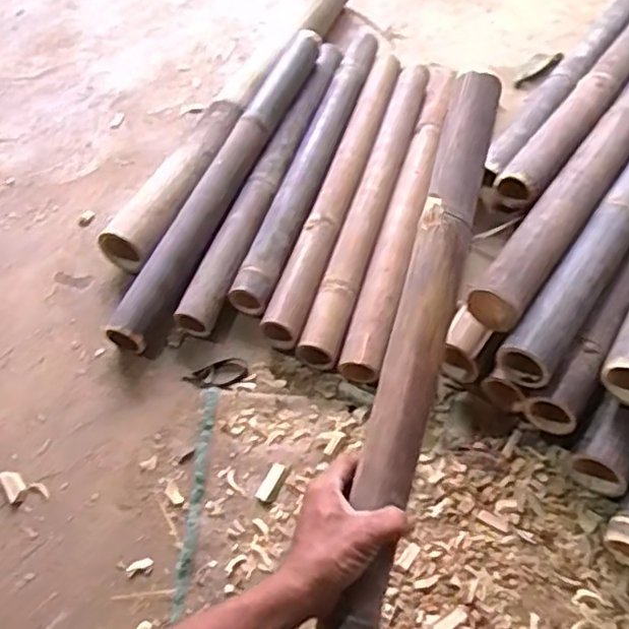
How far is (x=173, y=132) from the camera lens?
112.4cm

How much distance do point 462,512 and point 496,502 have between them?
0.136ft

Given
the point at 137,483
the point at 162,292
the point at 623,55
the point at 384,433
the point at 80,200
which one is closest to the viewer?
the point at 384,433

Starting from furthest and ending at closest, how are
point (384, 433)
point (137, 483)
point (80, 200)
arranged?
point (80, 200) > point (137, 483) > point (384, 433)

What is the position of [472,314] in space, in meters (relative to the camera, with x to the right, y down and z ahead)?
(0.184, 0.000, 0.758)

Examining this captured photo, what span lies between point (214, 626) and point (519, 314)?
18.28 inches

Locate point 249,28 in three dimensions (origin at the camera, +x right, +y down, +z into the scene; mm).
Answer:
(-131, -575, 1303)

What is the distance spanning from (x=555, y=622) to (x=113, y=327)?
0.602 m

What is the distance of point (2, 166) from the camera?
1.053 metres

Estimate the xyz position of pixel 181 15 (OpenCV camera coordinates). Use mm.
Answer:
(-272, -611, 1325)

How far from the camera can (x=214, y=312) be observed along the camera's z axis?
852 mm

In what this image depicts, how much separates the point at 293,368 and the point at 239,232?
220mm

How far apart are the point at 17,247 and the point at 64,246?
0.064 meters

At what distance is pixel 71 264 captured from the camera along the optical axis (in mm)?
939

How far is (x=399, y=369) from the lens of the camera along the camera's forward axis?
61.5 centimetres

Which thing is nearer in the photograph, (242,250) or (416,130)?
(242,250)

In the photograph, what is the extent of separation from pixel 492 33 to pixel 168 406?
3.391 feet

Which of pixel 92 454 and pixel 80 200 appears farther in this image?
pixel 80 200

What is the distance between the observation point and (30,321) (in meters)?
0.876

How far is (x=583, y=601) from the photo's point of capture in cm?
69.0

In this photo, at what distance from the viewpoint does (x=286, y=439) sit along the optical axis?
30.95 inches

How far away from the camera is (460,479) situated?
764 mm

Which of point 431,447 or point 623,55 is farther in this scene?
point 623,55
